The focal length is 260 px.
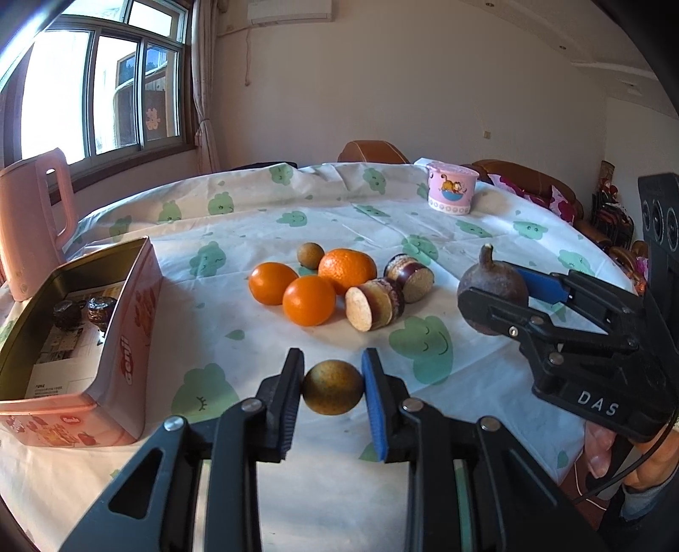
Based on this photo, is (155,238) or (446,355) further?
(155,238)

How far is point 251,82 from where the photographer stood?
177.5cm

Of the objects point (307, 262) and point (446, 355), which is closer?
point (446, 355)

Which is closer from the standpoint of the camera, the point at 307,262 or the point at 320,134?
the point at 307,262

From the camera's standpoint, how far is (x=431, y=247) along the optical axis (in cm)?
28.7

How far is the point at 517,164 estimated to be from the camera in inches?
80.73

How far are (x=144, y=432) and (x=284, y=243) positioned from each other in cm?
23.3

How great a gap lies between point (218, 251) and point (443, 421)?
10.86 inches

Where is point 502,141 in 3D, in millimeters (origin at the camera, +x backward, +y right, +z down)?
(-2079, 1911, -1665)

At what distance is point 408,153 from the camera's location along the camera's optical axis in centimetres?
224.3

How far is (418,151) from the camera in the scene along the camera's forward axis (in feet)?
7.304

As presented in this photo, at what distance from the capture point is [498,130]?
200.7 centimetres

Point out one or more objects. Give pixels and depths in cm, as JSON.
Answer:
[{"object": "open pink tin", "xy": [127, 306], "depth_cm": 13.4}, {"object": "small brown-green fruit", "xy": [333, 393], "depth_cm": 9.8}]

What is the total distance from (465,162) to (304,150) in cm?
168.5

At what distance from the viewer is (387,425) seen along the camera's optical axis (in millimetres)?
71

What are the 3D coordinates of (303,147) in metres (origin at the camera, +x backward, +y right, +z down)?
(-2.206, -0.271, -1.361)

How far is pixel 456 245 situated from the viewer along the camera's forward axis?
0.306 meters

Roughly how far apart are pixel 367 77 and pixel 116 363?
105.61 inches
